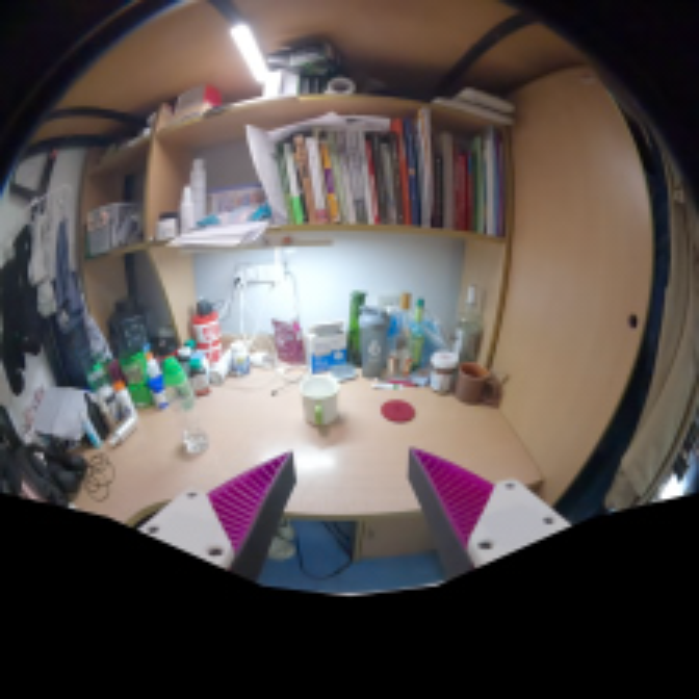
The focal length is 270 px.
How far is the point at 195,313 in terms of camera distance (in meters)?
0.884

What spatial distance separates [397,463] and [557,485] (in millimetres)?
386

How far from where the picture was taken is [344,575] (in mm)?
892

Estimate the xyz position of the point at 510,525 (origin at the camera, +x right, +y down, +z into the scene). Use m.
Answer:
(0.054, 0.060, 0.065)

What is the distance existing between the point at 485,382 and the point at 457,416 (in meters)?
0.133

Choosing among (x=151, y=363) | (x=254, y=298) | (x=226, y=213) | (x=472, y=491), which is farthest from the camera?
(x=254, y=298)

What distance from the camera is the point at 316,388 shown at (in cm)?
69.3

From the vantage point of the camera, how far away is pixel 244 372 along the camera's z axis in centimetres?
84.7

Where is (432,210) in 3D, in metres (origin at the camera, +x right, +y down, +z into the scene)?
(0.200, -0.335, 0.584)

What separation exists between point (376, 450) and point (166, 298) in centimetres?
74.6

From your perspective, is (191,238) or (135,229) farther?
(135,229)

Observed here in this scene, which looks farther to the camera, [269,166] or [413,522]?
[413,522]

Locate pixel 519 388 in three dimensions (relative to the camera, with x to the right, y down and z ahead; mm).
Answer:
(448, 106, 616)

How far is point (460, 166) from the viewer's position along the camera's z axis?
0.559 meters

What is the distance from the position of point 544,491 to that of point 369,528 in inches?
23.82

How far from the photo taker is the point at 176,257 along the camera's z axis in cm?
71.7

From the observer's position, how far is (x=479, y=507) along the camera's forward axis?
0.275 feet

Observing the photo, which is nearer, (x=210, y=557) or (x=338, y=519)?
(x=210, y=557)

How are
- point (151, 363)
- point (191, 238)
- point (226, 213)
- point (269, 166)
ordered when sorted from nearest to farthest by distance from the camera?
point (191, 238) → point (269, 166) → point (226, 213) → point (151, 363)

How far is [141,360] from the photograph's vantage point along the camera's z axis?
610mm

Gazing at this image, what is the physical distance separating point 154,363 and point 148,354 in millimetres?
43

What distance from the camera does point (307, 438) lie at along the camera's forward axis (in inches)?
24.21

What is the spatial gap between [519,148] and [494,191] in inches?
6.47
